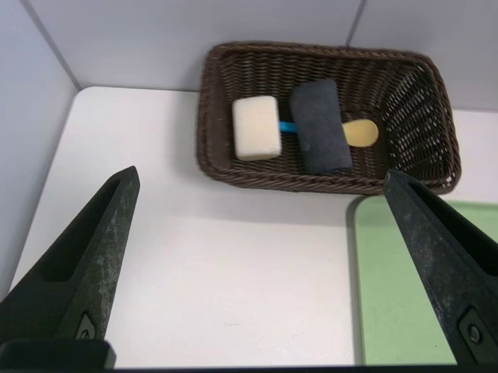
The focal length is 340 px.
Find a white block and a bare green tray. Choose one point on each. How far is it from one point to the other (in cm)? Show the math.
White block: pixel (257, 127), depth ≈ 46.0 cm
Bare green tray: pixel (393, 297), depth ≈ 40.4 cm
Gap across the image ≈ 27.1 cm
Depth gap = 46.0 − 40.4 = 5.6 cm
Total distance = √(gap across the image² + depth gap²) = √(27.1² + 5.6²) = 27.7 cm
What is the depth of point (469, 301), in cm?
7.7
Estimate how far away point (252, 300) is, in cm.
40.5
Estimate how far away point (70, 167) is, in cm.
48.3
